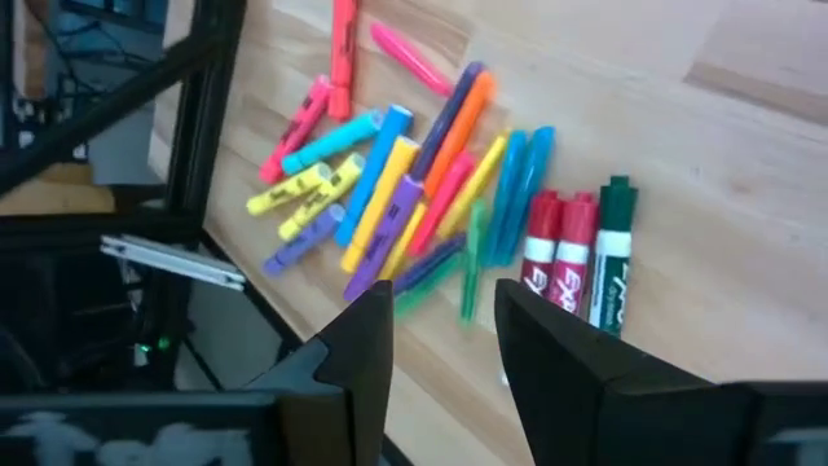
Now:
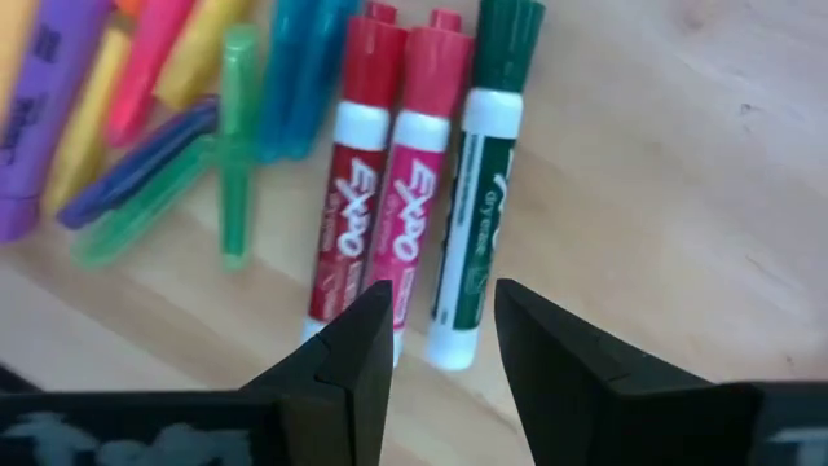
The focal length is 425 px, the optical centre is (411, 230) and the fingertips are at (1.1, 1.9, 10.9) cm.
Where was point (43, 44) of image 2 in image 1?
[392, 211]
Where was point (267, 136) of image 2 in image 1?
[488, 253]
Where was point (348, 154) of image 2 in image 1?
[531, 264]
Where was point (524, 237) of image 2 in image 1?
[642, 316]
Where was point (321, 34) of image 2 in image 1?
[519, 204]
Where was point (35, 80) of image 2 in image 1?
[385, 227]
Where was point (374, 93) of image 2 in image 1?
[545, 232]
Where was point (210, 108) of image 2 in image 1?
[461, 238]
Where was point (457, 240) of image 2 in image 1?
[593, 315]
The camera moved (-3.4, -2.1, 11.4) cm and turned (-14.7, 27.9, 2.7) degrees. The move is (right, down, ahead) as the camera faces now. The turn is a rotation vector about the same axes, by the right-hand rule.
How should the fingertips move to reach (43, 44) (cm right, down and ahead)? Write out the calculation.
Same point in image 1: (392, 211)
Lens distortion: small
With the camera's turn undone = (392, 211) rotated by (14.7, -27.9, -2.7) degrees = (148, 90)
Parallax in x = 148 - 43 = 105 px
Pixels from centre = 148 - 411 = -263 px
Depth = (focal length · move right - pixels from centre · move ahead) / parallax = (425 · (-3.4) - (-263) · 11.4) / 105 = (-1445 - (-2998.2)) / 105 = 1553.2 / 105 = 14.8 cm
Right of the camera ≈ -13.0 cm
Down from the camera ≈ -6.6 cm
Offset = (right, down, depth) - fingertips = (-13.0, -6.6, 14.8) - (1.1, 1.9, 10.9) = (-14.1, -8.5, 3.9) cm
If I closed now, would that point be between the fingertips? no
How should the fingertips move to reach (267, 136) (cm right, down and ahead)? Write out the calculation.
Same point in image 1: (488, 253)
Lens distortion: small
With the camera's turn undone = (488, 253) rotated by (14.7, -27.9, -2.7) degrees = (272, 141)
Parallax in x = 272 - 267 = 5 px, too small to triangulate
Depth by eye ≈ 14.3 cm
Right of the camera = (x - centre x) · depth / focal length = (267 - 411) · 14.3 / 425 = -4.8 cm
Down from the camera = (y - centre y) · depth / focal length = (136 - 230) · 14.3 / 425 = -3.2 cm
Offset = (right, down, depth) - fingertips = (-4.8, -3.2, 14.3) - (1.1, 1.9, 10.9) = (-5.9, -5.1, 3.4) cm
If I closed now, would that point be between the fingertips? no
